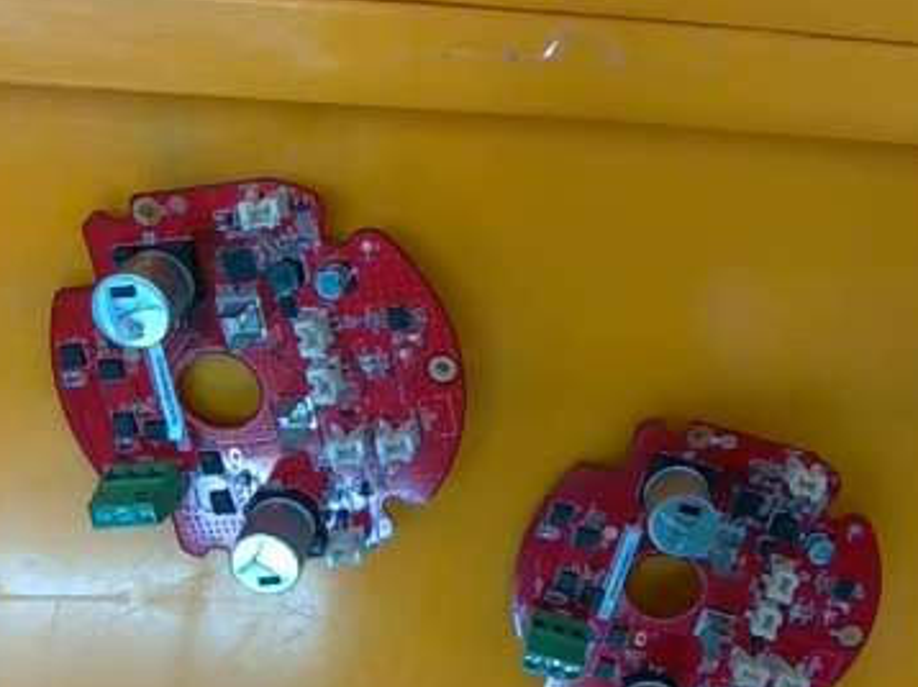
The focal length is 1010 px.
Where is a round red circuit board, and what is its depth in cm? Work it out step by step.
Position in the image: (780, 601)
Opposite edges: (532, 524), (862, 645)
Span in the image = sqrt((862 - 532)^2 + (645 - 524)^2) = 351 px
True span: about 9.1 cm
Distance = focal length * true span / span in the image = 1010 * 9.1 / 351 = 26.2 cm
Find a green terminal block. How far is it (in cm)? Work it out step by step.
Position in the image: (139, 493)
Opposite edges: (92, 498), (184, 492)
Span in the image = sqrt((184 - 92)^2 + (498 - 492)^2) = 92 px
True span: about 1.9 cm
Distance = focal length * true span / span in the image = 1010 * 1.9 / 92 = 20.9 cm
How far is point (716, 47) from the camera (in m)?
0.148
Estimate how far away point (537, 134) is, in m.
0.217
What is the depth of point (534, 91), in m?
0.148
